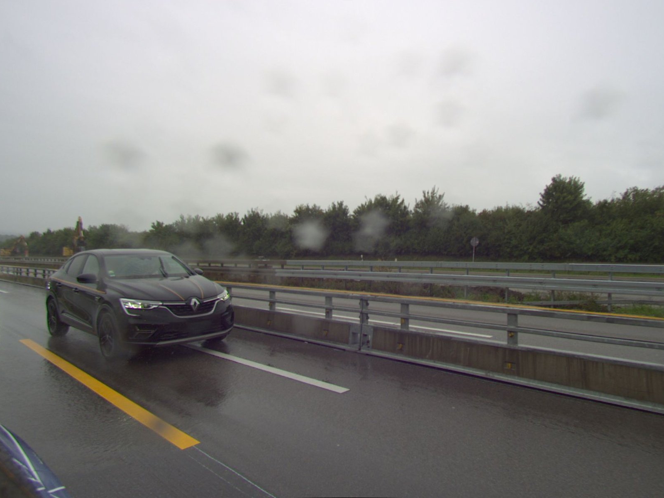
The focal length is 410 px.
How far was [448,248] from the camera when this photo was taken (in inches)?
1625

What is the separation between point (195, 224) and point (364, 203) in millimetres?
36474

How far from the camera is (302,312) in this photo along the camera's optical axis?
10.2 metres

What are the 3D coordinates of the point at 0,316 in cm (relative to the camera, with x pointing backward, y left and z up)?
(-997, 767, -151)

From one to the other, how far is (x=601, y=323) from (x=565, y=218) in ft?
92.3

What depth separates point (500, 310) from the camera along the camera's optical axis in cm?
995

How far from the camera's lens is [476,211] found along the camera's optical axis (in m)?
45.7

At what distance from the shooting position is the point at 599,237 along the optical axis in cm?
3180

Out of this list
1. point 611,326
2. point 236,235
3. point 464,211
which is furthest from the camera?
point 236,235

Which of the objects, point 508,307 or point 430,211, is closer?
point 508,307

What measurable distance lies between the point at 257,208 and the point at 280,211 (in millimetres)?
4956

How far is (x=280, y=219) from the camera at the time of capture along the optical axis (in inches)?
2380

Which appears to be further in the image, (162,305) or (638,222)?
(638,222)

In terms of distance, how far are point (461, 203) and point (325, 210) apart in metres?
17.8

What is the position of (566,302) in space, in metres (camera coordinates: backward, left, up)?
(-11.05, -6.43, -1.42)

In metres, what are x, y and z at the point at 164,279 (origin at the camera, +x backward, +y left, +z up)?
(-6.69, 2.65, -0.46)

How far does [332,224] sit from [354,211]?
3.56 m

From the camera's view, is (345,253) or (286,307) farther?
(345,253)

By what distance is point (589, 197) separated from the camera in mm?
34883

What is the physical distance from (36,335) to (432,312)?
783cm

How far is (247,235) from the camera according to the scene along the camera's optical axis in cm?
6372

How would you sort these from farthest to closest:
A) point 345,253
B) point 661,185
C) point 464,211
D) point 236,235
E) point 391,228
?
point 236,235 > point 345,253 > point 391,228 > point 464,211 > point 661,185

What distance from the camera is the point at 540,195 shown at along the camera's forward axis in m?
37.1
